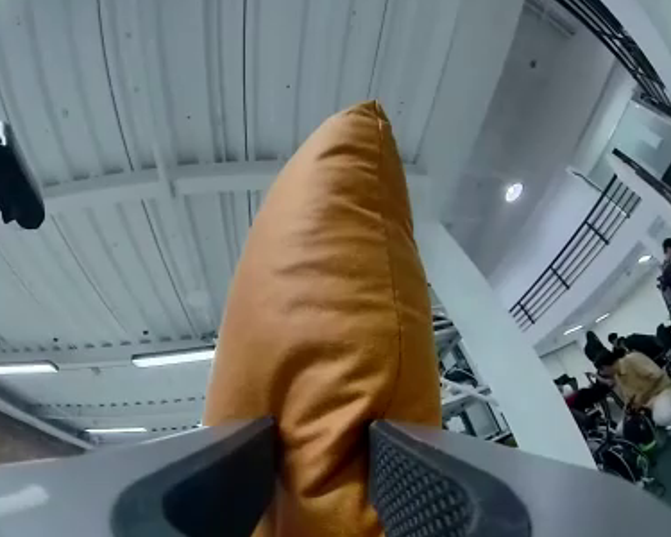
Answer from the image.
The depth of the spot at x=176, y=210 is 163.5 cm.
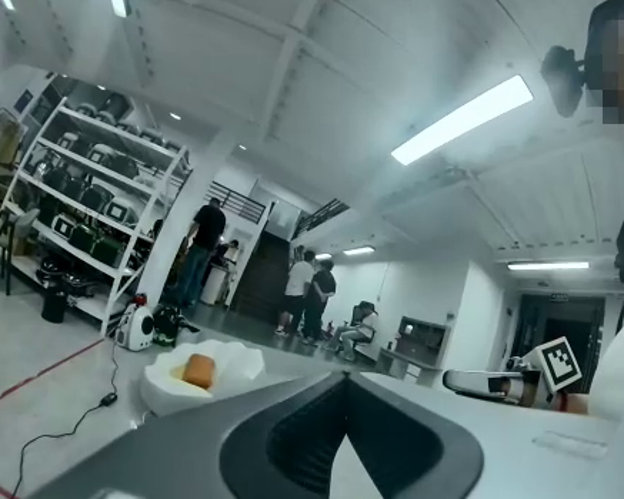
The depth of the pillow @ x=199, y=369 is 128.5 cm.
